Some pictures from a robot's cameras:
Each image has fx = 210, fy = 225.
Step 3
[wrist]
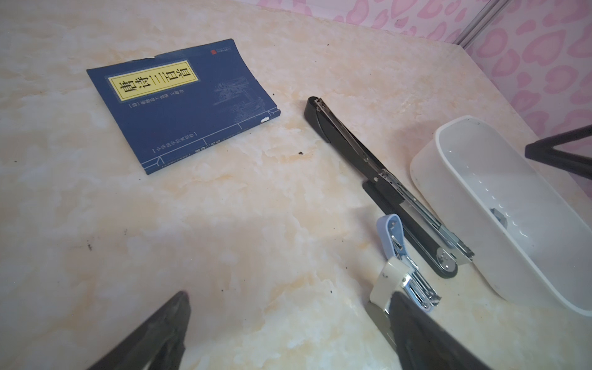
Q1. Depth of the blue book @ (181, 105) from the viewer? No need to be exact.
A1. 25 cm

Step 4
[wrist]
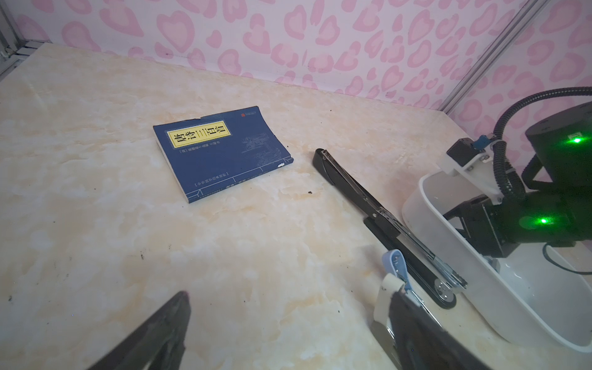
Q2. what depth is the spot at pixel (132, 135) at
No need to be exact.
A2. 31 cm

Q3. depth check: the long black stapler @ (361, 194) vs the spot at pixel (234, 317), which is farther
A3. The long black stapler @ (361, 194)

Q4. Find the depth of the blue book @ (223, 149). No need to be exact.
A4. 33 cm

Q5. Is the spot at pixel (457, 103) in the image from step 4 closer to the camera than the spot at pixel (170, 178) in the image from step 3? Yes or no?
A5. No

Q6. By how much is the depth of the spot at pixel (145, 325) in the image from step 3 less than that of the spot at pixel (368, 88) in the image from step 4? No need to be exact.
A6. 61 cm

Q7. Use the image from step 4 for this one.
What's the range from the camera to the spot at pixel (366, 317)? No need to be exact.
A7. 25 cm

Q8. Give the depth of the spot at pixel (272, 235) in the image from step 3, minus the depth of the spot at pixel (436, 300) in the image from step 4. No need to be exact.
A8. -7 cm

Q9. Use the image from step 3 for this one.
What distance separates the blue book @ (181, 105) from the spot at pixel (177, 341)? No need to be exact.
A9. 24 cm

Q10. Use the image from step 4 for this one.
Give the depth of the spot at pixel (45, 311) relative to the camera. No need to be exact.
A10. 17 cm

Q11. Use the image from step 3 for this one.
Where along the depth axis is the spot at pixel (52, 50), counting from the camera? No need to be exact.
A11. 24 cm

